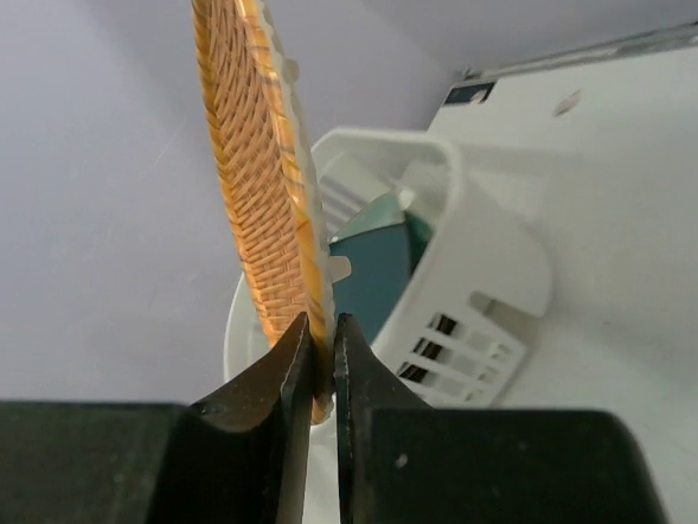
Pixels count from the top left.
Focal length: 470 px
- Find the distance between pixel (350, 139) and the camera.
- about 56.2 cm
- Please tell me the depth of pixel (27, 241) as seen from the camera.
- about 61.2 cm
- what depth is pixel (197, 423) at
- about 3.5 cm
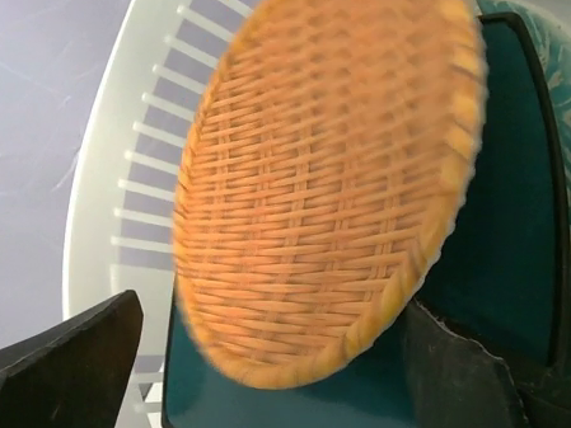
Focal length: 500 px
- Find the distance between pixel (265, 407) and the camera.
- about 20.0 cm
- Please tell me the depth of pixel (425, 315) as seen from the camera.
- about 12.6 cm
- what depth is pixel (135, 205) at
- about 36.7 cm
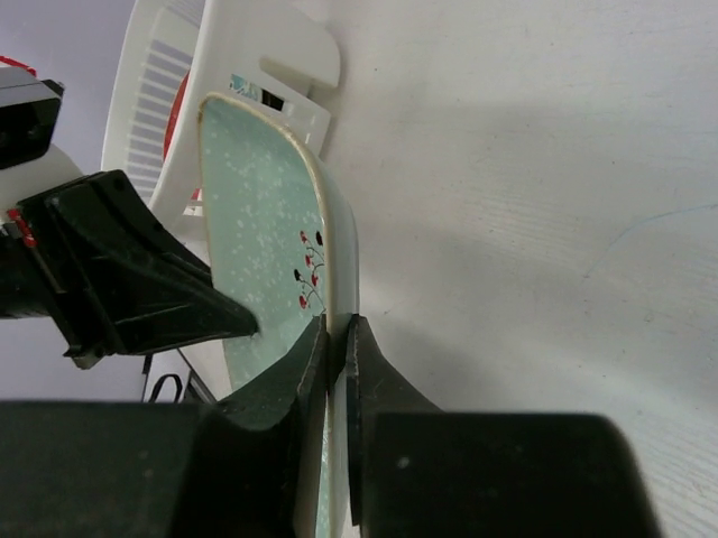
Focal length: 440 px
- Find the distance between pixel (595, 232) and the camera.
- about 25.6 cm
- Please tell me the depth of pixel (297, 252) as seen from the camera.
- about 19.5 cm
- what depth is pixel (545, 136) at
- about 28.9 cm
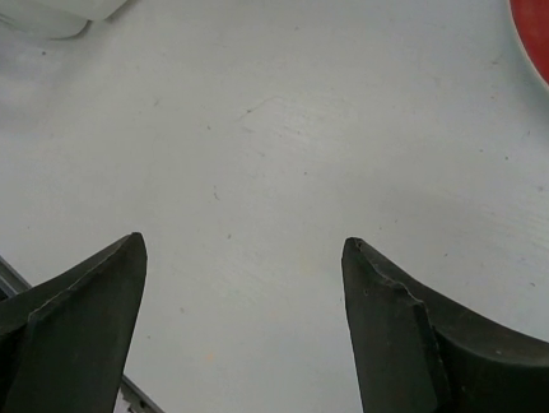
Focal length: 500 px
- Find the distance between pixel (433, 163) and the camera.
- about 29.3 cm
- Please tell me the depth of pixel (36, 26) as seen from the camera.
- about 46.5 cm
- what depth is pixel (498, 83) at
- about 28.2 cm
